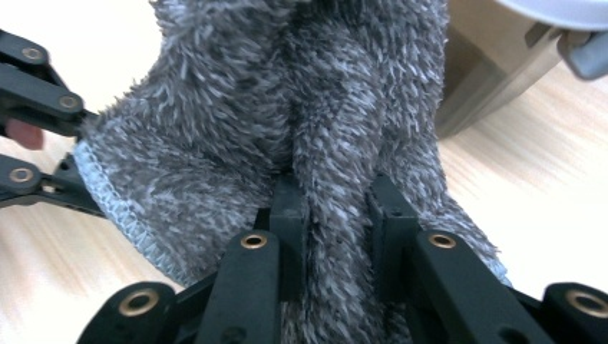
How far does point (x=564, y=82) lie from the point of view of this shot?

28.2 cm

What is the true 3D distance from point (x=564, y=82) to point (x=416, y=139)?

28.6 cm

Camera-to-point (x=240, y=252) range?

6.3 cm

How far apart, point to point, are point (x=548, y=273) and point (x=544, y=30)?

15.2 cm

